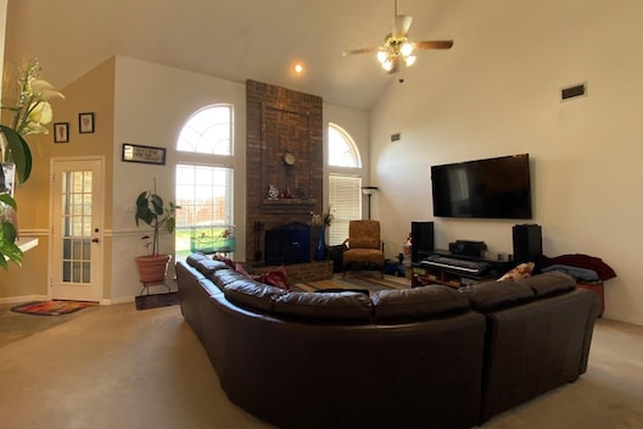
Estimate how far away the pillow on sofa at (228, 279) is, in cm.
247.1
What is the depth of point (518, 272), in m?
3.240
